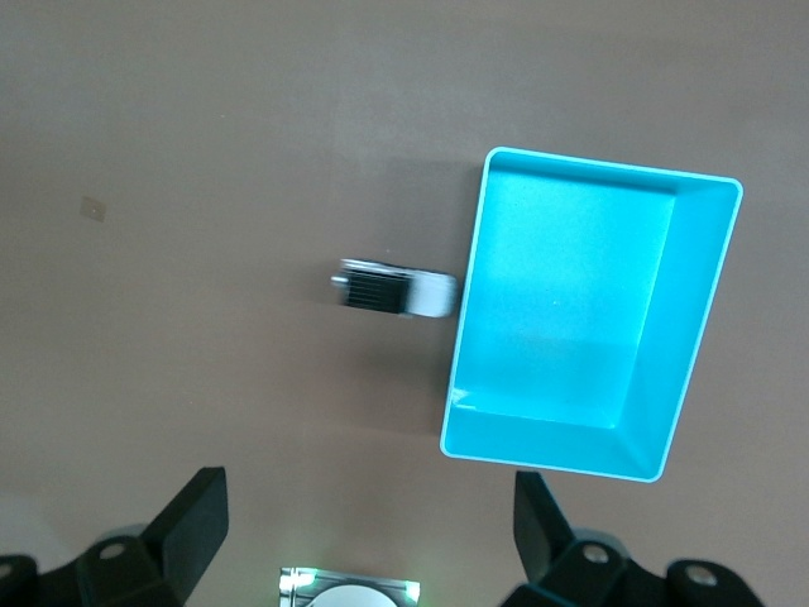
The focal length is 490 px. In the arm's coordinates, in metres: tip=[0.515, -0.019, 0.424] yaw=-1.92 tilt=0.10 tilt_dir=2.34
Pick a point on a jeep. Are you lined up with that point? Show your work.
Jeep: pixel (393, 291)
Spot straight below the gripper: (409, 288)
Offset right in the image ≈ -0.018 m
Offset up in the image ≈ -0.003 m
Image right, in the arm's axes = (cos(yaw), sin(yaw)) = (cos(-1.92), sin(-1.92)) = (-0.342, -0.940)
Image up, in the arm's axes = (-sin(yaw), cos(yaw)) = (0.940, -0.342)
Move = offset right · image right + offset up · image up = -0.018 · (-0.342, -0.940) + (-0.003) · (0.940, -0.342) = (0.003, 0.018) m
New position = tip + move = (0.515, -0.019) + (0.003, 0.018) = (0.518, -0.001) m
Length of the move = √(0.003² + 0.018²) = 0.018 m
Lined up (within 0.02 m)? 0.018 < 0.02, so yes
